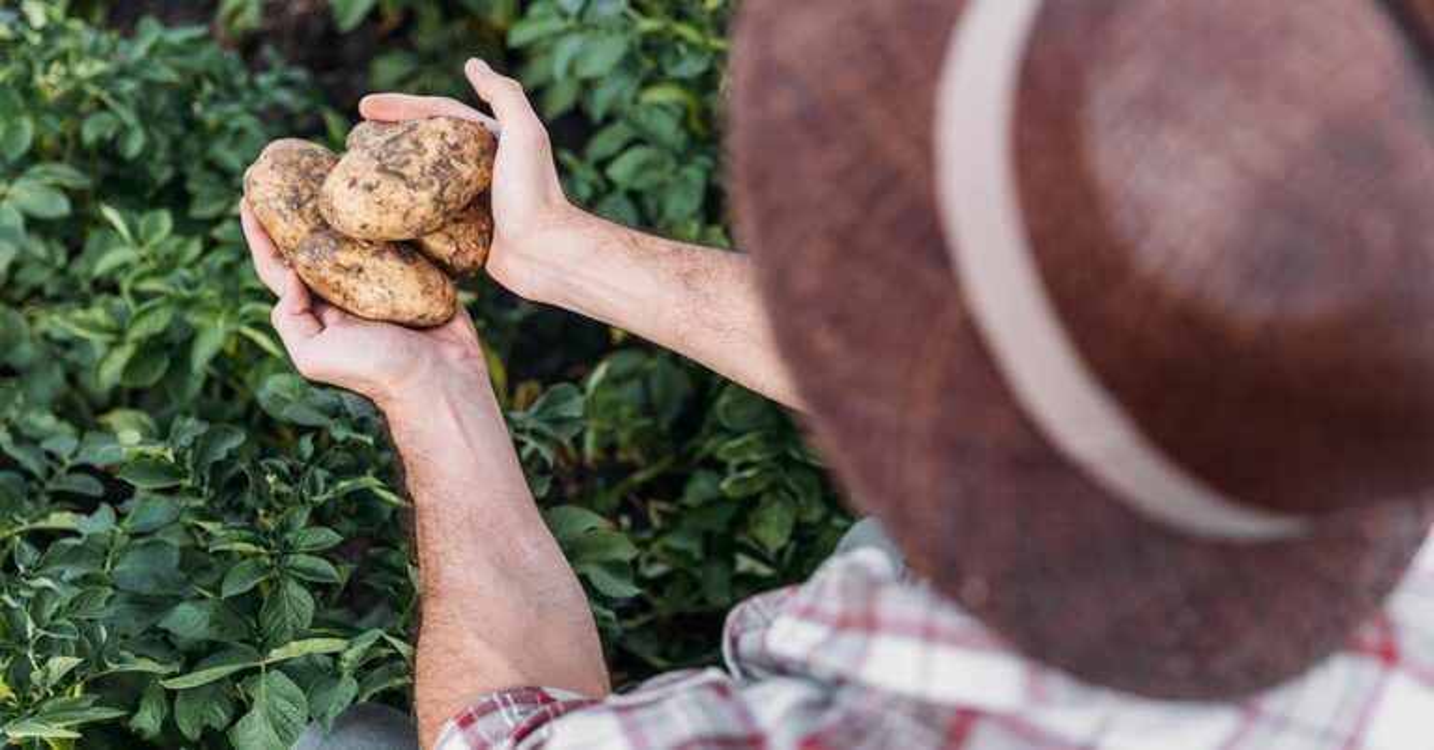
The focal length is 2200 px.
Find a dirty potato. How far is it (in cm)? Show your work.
Location: (407, 178)
Edges: (322, 213), (495, 142)
Span in pixels = √((495 - 322)² + (213 - 142)²) = 187 px
True span ≈ 9.7 cm
Distance from the camera = focal length × true span / span in pixels = 2200 × 9.7 / 187 = 114.1 cm
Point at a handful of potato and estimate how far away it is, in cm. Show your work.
Location: (381, 215)
Edges: (254, 211), (492, 219)
Span in pixels = √((492 - 254)² + (219 - 211)²) = 238 px
True span ≈ 12.4 cm
Distance from the camera = focal length × true span / span in pixels = 2200 × 12.4 / 238 = 114.6 cm
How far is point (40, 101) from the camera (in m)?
1.35
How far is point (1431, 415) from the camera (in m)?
0.77
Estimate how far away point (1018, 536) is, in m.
0.80
